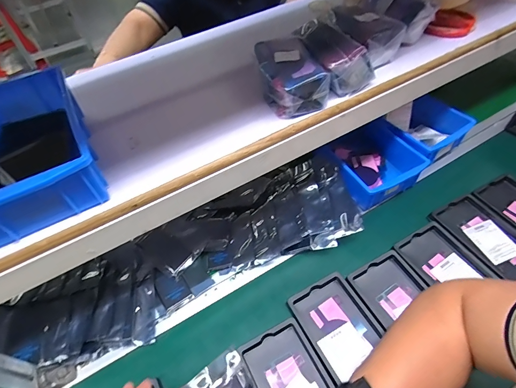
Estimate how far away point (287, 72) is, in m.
0.382
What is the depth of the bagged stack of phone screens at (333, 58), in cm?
42.3
